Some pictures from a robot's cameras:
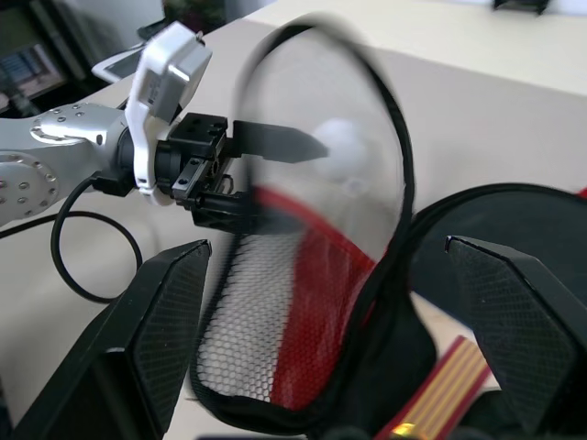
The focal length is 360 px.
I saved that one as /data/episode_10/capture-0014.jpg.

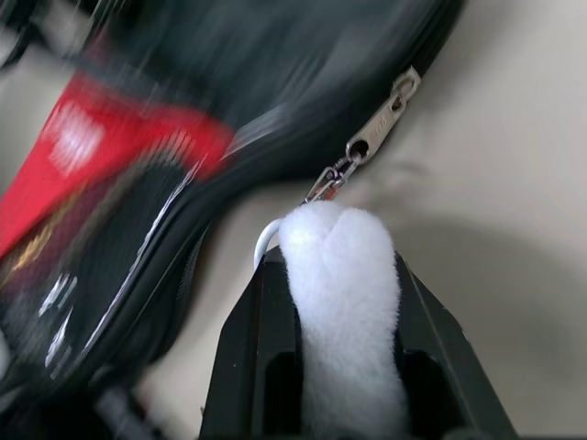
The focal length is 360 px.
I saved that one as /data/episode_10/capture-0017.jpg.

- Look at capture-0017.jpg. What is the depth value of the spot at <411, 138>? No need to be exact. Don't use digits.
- Eleven centimetres.
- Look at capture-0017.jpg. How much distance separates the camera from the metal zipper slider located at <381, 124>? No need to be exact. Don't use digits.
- Eleven centimetres.
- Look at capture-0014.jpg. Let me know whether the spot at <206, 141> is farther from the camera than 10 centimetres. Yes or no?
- Yes.
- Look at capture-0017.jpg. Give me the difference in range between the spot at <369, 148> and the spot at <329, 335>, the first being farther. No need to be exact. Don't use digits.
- Five centimetres.
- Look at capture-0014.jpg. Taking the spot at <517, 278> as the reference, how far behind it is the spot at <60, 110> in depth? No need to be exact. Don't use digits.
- Nineteen centimetres.
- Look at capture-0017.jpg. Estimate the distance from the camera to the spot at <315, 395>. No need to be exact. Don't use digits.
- Six centimetres.
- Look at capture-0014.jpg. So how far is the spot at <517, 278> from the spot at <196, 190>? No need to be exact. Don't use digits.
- Nineteen centimetres.
